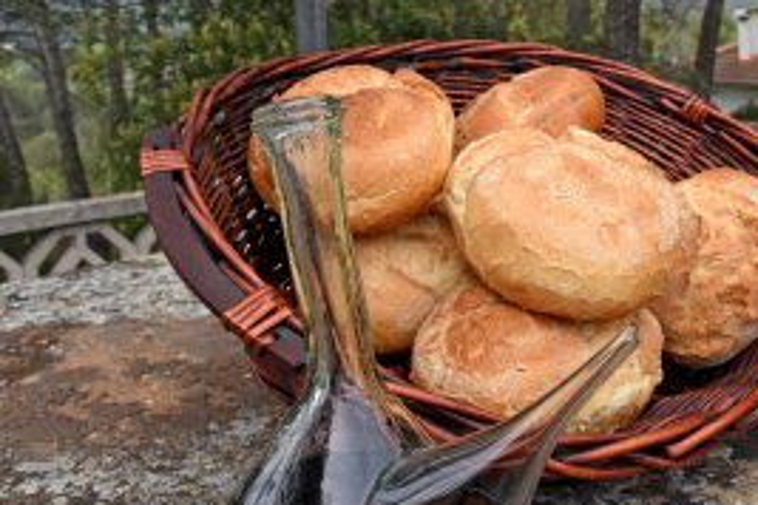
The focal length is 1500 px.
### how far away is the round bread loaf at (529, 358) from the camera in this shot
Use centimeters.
Maybe 83.8 cm.

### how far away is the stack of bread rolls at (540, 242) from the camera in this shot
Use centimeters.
Maybe 83.4 cm.

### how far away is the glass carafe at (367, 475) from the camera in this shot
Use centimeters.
Maybe 69.4 cm.

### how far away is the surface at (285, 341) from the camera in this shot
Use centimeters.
Maybe 82.4 cm.

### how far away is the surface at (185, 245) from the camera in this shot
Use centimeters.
Maybe 87.8 cm.

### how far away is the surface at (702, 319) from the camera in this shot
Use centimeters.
Maybe 92.9 cm.

